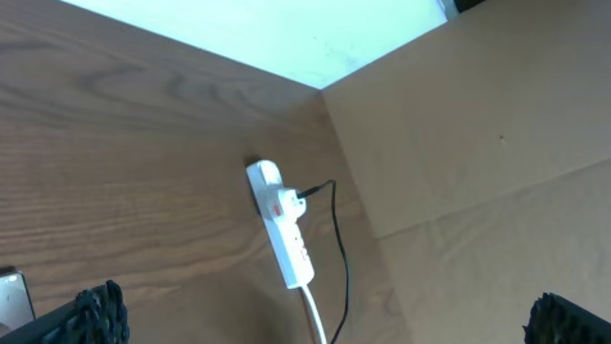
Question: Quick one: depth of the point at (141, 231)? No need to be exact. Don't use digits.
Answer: Forty-six centimetres

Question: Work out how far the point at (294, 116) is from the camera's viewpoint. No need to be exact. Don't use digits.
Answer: Ninety-one centimetres

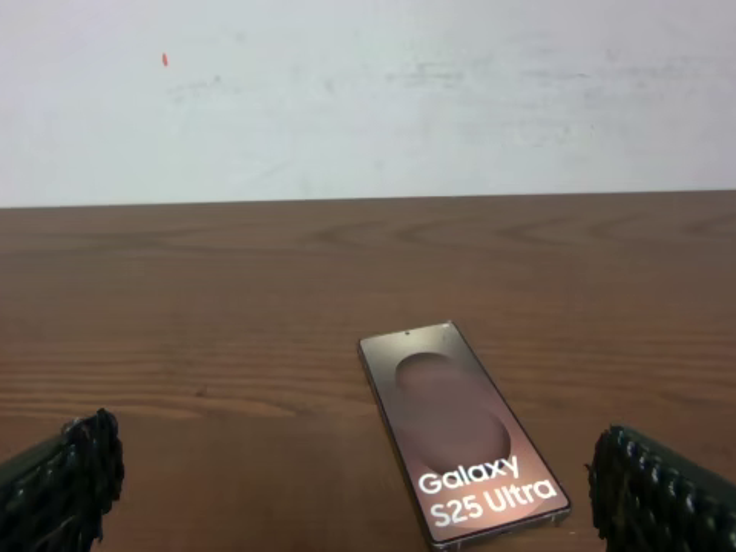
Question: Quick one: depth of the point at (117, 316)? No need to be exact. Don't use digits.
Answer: Forty centimetres

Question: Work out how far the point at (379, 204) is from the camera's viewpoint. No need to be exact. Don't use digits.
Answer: Fifty-seven centimetres

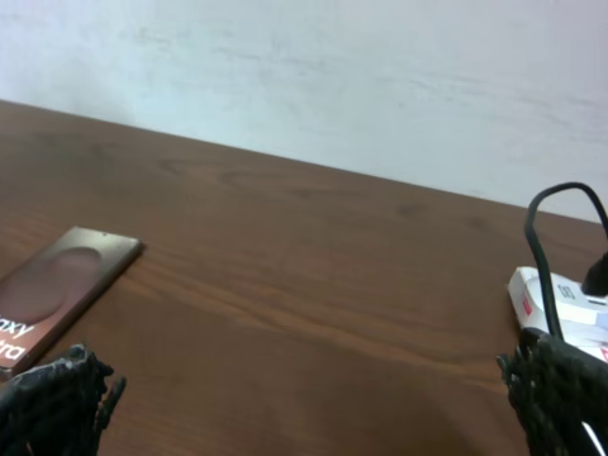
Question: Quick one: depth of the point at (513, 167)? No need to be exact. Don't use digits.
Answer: Fifty-five centimetres

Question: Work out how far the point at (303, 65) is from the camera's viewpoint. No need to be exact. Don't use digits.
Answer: Fifty-three centimetres

